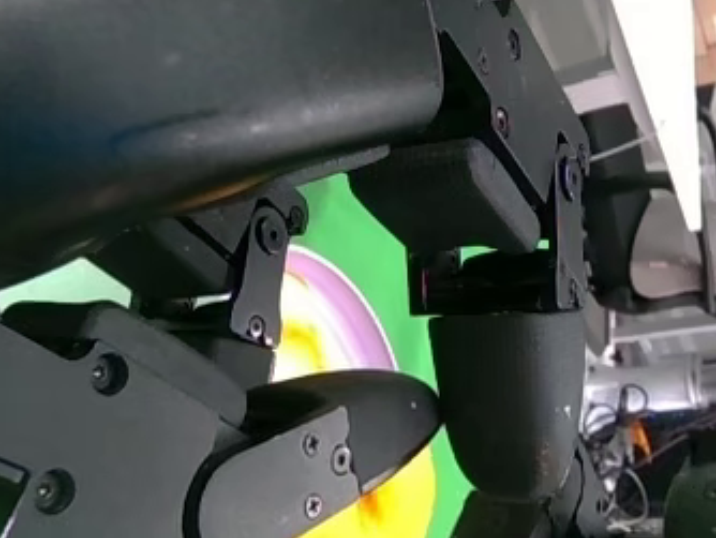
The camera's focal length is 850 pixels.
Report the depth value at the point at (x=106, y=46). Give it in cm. 7.6cm, roughly.
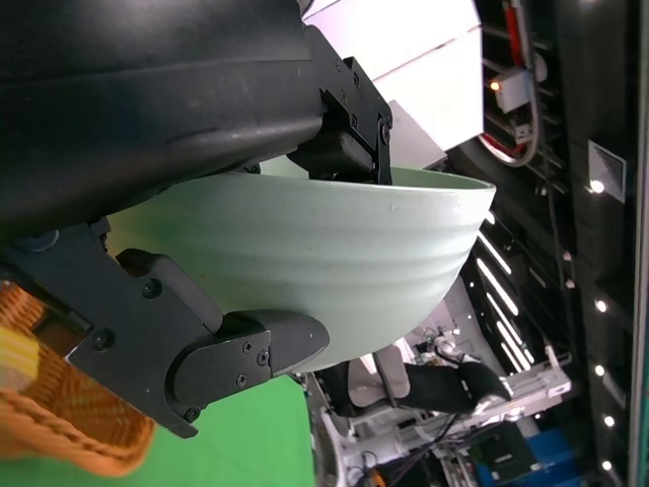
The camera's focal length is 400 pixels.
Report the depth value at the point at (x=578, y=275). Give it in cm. 472.1cm, roughly.
